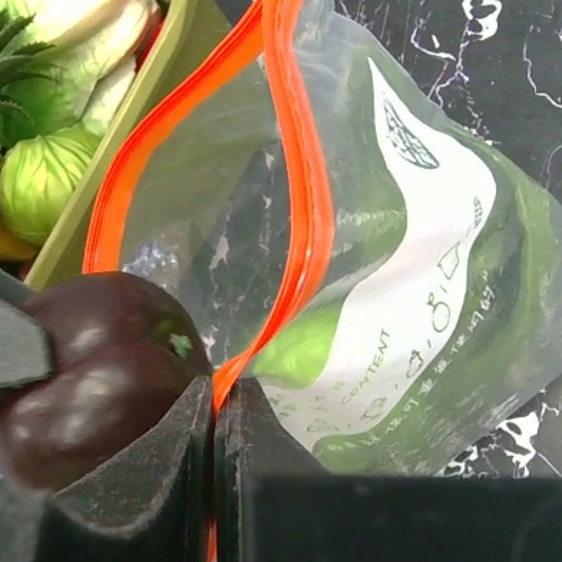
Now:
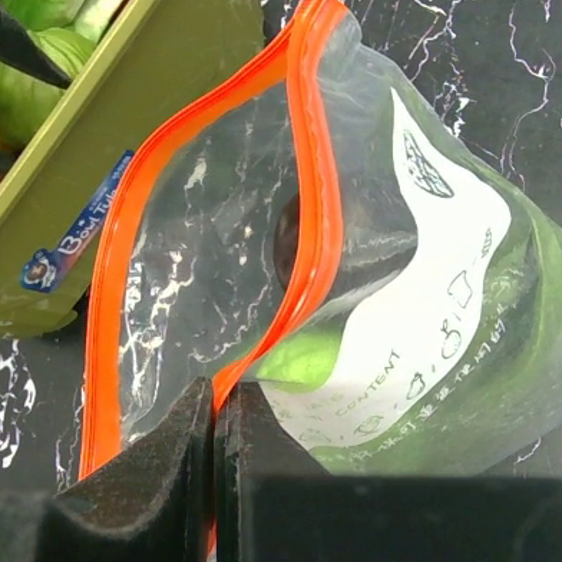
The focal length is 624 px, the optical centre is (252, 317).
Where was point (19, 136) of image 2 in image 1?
[37, 235]
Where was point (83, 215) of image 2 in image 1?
hidden
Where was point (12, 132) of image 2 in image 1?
[29, 235]
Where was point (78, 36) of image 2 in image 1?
[86, 133]
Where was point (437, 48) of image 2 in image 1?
[451, 93]
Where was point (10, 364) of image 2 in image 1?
hidden
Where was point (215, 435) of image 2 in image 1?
on the gripper
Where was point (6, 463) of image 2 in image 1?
out of view
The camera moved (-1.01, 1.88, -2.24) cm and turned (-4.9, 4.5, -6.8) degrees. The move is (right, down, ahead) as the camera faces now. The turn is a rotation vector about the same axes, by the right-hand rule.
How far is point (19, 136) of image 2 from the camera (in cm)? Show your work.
In image 1: (37, 235)
Lens distortion: small
With the camera's turn undone = (37, 235) rotated by (4.9, -4.5, 6.8) degrees = (-8, 147)
Shift in x = -8 - 19 = -27 px
Pixels from centre = -8 - 252 = -260 px
Depth = (focal length * move right - pixels from centre * move ahead) / shift = (624 * (-1.01) - (-260) * (-2.24)) / (-27) = (-630.24 - 582.4) / (-27) = -1212.64 / (-27) = 44.9 cm
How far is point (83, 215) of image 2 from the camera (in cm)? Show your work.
In image 1: hidden, so can't triangulate
Depth by eye ~ 42.3 cm
